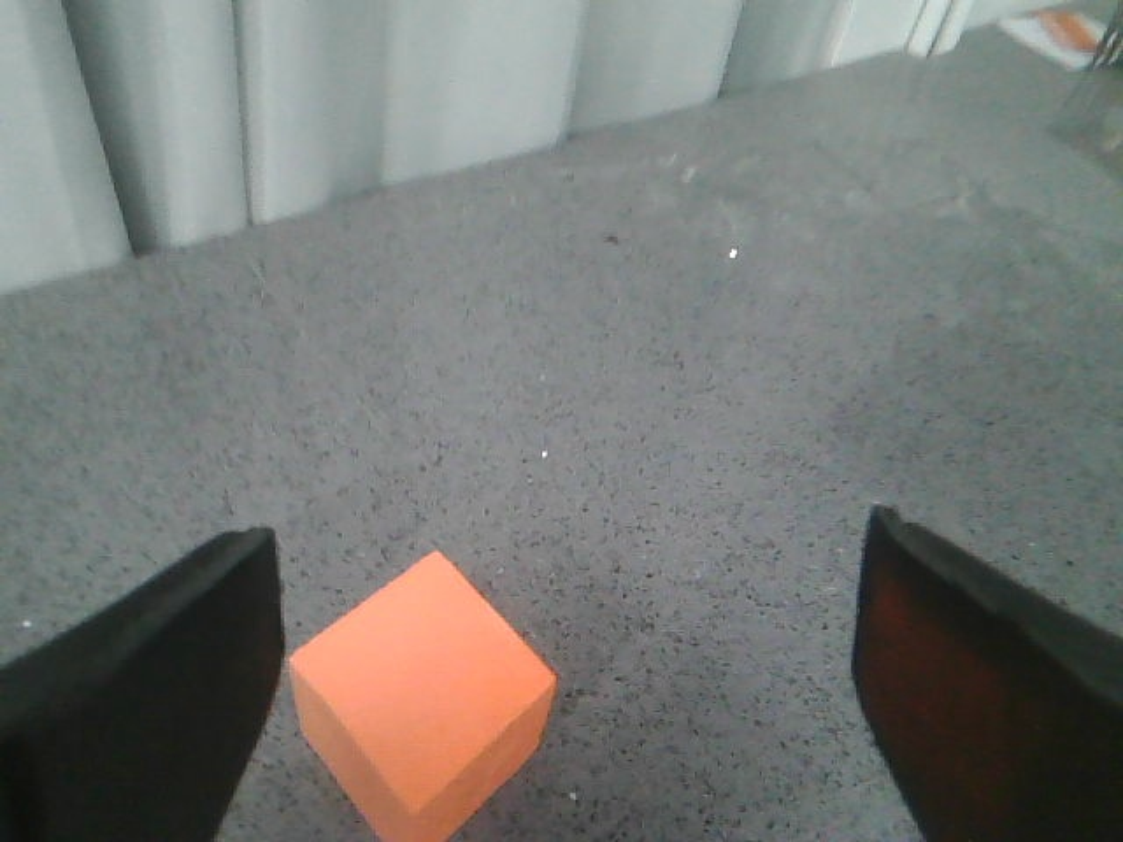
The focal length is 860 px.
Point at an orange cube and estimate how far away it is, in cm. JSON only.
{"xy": [423, 697], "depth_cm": 25.7}
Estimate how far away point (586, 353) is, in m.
0.47
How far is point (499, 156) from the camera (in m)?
0.59
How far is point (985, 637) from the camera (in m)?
0.08
